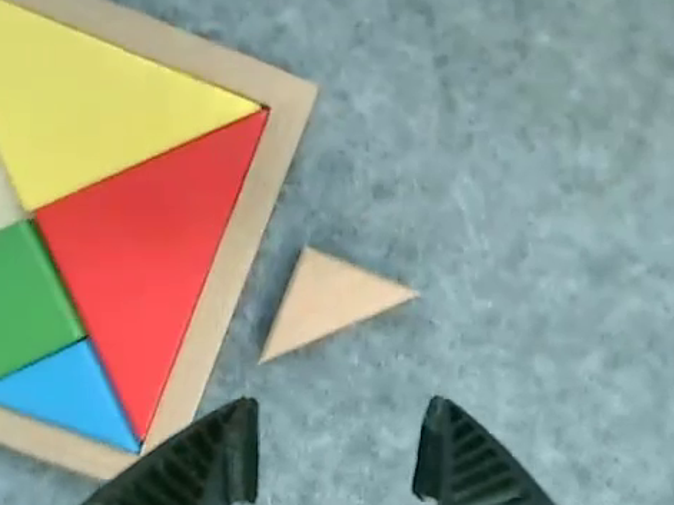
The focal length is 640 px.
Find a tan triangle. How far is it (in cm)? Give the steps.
Position in the image: (332, 295)
Edges: (305, 249), (339, 329)
Span in the image = sqrt((339 - 305)^2 + (329 - 249)^2) = 87 px
True span: about 2.4 cm
Depth = focal length * true span / span in the image = 640 * 2.4 / 87 = 17.7 cm
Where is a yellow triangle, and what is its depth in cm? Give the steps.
Position in the image: (75, 109)
Edges: (21, 201), (88, 36)
Span in the image = sqrt((88 - 21)^2 + (201 - 36)^2) = 178 px
True span: about 4.6 cm
Depth = focal length * true span / span in the image = 640 * 4.6 / 178 = 16.5 cm
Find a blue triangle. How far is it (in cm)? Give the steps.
Position in the image: (62, 389)
Edges: (56, 424), (85, 339)
Span in the image = sqrt((85 - 56)^2 + (424 - 339)^2) = 90 px
True span: about 2.5 cm
Depth = focal length * true span / span in the image = 640 * 2.5 / 90 = 17.8 cm
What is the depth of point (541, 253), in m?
0.184
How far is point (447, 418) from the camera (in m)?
0.115
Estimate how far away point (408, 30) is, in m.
0.179
